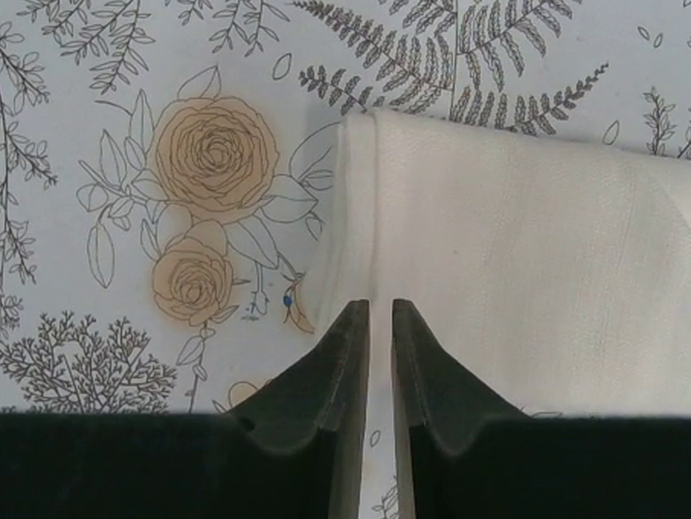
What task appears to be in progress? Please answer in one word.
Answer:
Folding
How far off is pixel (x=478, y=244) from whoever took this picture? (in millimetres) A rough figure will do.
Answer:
176
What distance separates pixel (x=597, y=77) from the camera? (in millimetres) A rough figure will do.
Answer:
187
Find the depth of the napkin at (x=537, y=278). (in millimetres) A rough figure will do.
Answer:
176
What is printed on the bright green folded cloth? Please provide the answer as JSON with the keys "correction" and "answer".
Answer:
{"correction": "The folded cloth is white or cream, not bright green.", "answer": "No printed pattern is visible on it."}
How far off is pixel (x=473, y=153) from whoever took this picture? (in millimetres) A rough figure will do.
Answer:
172
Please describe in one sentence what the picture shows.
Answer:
The picture shows a folded, pale cloth lying on a white surface decorated with line drawings of flowers, ferns and leaves, with the two dark fingers of a gripper at the bottom edge.
